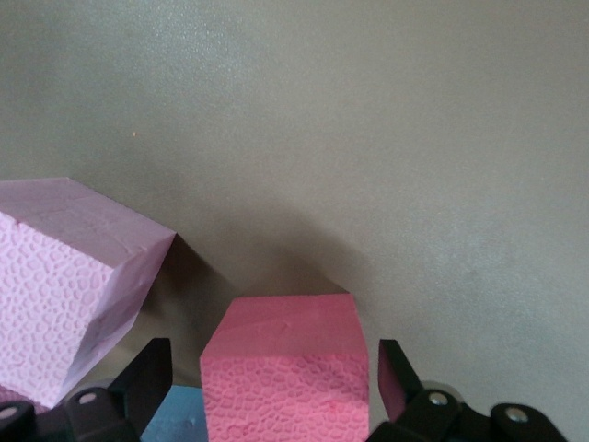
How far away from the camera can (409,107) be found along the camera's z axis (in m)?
0.17

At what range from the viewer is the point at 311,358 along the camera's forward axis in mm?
123

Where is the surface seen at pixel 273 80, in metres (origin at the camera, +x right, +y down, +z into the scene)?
(-0.011, -0.067, 0.165)

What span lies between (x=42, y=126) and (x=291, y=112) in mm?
121

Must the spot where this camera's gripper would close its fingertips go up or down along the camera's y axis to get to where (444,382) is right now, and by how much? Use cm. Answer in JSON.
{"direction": "down", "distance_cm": 2.2}

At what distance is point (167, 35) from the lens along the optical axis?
163 mm

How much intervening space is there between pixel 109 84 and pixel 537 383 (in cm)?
26.4

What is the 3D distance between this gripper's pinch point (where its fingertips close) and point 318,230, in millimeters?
64

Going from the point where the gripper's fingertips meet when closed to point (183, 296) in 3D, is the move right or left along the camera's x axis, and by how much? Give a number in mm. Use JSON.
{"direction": "left", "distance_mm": 49}

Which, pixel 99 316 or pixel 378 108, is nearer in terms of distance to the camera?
pixel 99 316

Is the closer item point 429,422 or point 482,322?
point 429,422

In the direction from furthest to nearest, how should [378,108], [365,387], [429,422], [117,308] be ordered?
[378,108] > [117,308] > [365,387] > [429,422]

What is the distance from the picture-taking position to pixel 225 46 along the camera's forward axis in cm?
16.3

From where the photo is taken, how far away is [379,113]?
166mm

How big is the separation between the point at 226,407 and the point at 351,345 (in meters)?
0.05

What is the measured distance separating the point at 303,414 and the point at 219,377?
33 millimetres

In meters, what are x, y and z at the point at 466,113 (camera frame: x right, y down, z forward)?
(0.078, -0.052, 0.165)

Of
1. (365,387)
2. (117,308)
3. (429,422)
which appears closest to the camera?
(429,422)

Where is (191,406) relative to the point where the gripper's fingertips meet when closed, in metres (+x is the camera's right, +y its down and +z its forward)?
(-0.043, 0.030, 0.016)

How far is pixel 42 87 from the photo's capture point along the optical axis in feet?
0.55

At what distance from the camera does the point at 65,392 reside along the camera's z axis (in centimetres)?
13.4

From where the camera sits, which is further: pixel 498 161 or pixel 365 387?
pixel 498 161

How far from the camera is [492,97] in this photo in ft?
0.53

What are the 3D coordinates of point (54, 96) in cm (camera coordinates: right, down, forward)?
(-11.6, -6.2, 16.9)

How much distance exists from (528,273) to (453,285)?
3.8 cm

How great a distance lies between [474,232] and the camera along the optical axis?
17.4 centimetres

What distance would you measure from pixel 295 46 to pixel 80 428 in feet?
0.53
